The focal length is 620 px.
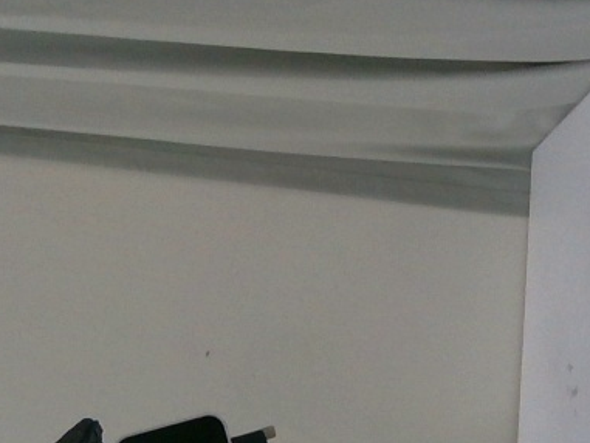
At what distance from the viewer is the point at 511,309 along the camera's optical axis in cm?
89.2

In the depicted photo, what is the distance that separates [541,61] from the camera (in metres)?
0.659

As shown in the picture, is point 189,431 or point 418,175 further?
point 418,175

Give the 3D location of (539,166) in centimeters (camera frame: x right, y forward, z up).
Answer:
(33.2, 85.6, 7.3)

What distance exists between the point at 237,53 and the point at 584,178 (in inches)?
16.21

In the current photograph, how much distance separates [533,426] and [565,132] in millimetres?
367

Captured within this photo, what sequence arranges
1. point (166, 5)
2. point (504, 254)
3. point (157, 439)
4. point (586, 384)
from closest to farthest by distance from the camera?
point (157, 439)
point (166, 5)
point (586, 384)
point (504, 254)

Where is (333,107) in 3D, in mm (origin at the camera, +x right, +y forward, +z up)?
(47, 780, 139)

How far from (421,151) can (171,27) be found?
444 mm

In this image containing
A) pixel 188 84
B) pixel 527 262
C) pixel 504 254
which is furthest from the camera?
pixel 504 254

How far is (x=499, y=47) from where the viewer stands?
63.0cm

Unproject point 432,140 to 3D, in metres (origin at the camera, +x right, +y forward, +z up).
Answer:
(0.189, 0.871, 0.110)

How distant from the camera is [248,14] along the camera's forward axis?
57.5cm

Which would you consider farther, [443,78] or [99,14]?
[443,78]

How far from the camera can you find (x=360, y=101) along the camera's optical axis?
0.756 m

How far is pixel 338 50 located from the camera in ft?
2.072

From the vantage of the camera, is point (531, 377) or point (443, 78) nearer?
point (443, 78)

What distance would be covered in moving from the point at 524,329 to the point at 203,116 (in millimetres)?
515

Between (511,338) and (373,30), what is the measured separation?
0.506 m

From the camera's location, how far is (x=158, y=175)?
97.1cm

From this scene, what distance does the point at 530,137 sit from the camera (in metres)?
0.845

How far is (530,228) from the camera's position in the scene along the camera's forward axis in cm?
86.8

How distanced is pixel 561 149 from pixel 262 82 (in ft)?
1.257
